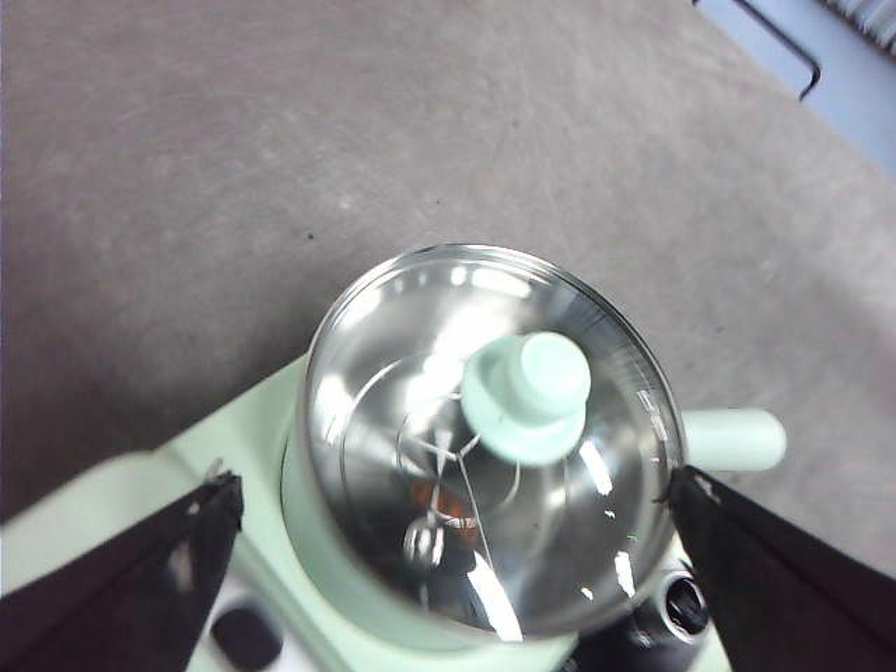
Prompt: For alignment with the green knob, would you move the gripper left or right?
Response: Pretty sure it's right.

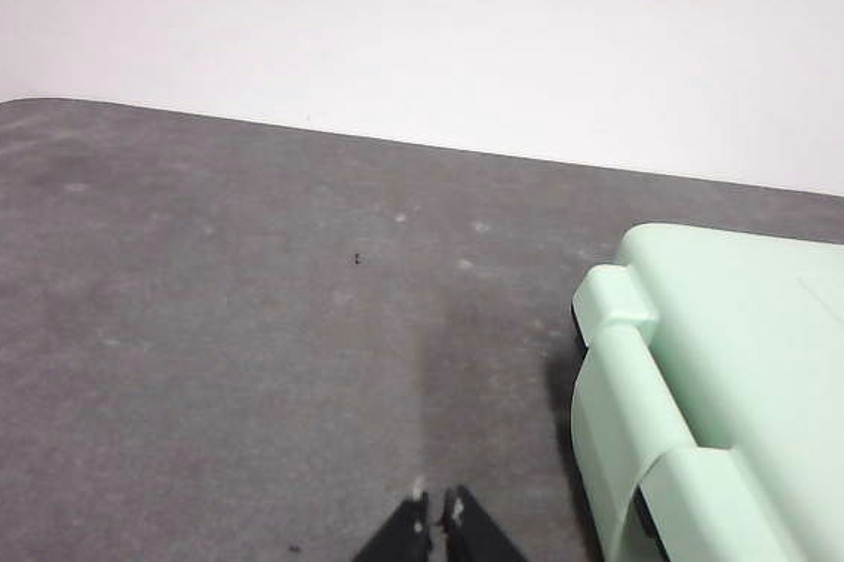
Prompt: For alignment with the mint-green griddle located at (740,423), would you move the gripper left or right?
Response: Pretty sure it's right.

